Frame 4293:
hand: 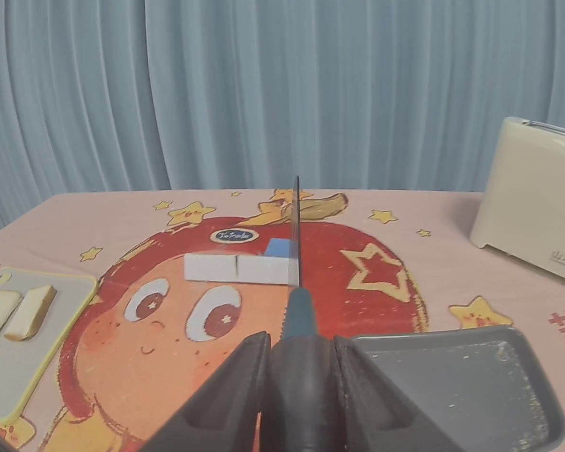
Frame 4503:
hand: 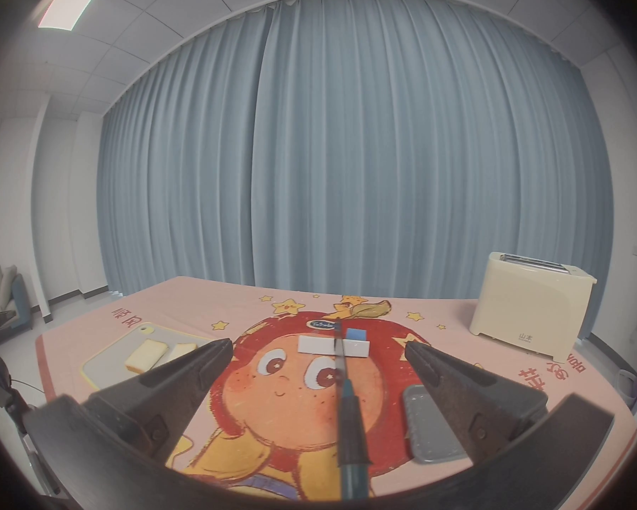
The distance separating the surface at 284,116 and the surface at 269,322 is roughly 104.5cm.
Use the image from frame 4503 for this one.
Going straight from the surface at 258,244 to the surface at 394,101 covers 108.7cm.
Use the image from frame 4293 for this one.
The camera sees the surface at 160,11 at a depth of 66.9cm.
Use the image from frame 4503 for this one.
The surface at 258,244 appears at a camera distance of 104.7cm.
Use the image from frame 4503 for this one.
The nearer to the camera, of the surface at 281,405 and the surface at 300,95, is the surface at 281,405.
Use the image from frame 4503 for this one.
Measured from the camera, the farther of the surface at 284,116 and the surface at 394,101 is the surface at 284,116.
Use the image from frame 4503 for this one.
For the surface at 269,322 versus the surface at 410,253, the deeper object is the surface at 410,253.
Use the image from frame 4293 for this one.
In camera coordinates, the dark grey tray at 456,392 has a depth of 12.8cm.
